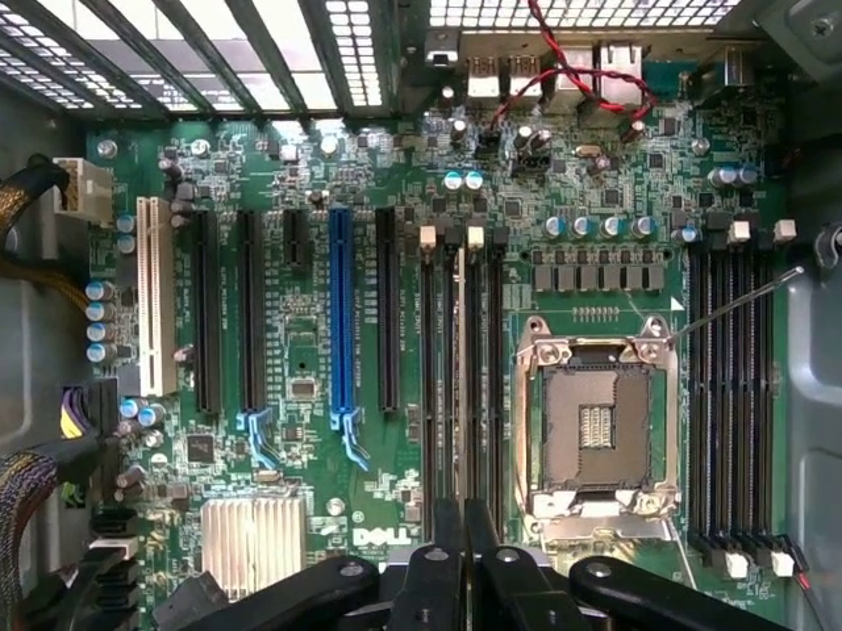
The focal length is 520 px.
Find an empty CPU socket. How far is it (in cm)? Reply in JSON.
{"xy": [600, 427], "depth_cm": 24.0}
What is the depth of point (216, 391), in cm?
23.3
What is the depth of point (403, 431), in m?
0.24
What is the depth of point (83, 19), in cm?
15.6
